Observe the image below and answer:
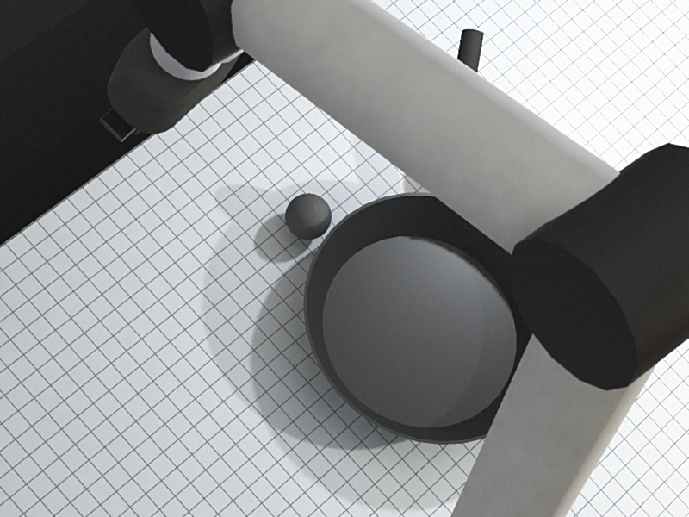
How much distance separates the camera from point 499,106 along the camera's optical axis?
0.893 metres

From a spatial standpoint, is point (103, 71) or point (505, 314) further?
point (103, 71)

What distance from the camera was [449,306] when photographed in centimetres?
157.5

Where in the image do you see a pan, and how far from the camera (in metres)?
[416, 314], 1.564 metres

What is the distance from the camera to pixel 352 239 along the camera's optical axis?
1.557 meters

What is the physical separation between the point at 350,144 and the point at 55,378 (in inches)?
14.39

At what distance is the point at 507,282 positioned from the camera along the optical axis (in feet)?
5.215

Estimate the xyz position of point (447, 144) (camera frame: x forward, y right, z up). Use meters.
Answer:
(0.891, 0.054, 0.060)

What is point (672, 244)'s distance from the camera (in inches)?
32.19

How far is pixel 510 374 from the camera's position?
156.5cm

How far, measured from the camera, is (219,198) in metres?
1.562

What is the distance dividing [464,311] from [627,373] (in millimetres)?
751

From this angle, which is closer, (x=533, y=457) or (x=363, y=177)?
(x=533, y=457)

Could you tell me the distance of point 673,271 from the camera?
815 millimetres

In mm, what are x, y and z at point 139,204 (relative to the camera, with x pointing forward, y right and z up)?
(1540, -187, 49)

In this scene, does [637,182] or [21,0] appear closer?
[637,182]

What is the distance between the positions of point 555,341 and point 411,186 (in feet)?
2.496

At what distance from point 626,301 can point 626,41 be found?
0.981m
